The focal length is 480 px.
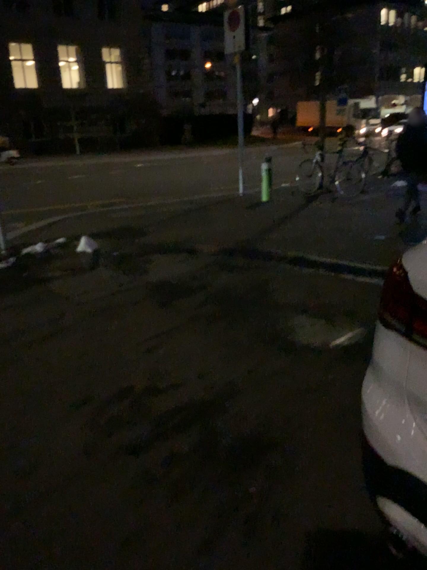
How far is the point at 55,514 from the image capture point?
1.84 m

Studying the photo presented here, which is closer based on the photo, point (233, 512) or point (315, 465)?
point (233, 512)

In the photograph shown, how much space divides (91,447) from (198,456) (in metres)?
0.50

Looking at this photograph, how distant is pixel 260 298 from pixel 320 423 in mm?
1742

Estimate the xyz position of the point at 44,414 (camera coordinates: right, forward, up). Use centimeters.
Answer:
(-87, 246, -70)

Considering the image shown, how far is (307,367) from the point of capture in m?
2.91

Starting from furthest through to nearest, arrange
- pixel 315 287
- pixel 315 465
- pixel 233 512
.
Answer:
pixel 315 287, pixel 315 465, pixel 233 512

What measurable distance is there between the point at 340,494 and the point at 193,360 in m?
1.31

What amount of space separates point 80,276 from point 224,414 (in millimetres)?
2640

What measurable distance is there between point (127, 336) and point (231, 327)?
75 cm

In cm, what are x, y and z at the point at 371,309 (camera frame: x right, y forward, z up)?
(128, 384, -25)

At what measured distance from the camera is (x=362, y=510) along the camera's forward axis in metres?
1.83

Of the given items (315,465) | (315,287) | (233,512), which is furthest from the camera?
(315,287)

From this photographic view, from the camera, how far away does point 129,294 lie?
4160 millimetres

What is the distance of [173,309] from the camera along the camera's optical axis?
12.5 ft

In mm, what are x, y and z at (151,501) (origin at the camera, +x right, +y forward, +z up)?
(-244, 1896, -883)

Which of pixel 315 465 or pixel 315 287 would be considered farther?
pixel 315 287

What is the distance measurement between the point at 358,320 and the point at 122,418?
77.7 inches

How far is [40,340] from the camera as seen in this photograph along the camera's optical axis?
3.32 meters

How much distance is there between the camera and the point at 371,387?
1.44m

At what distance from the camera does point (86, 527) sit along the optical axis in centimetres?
177

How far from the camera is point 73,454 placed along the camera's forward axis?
216 centimetres
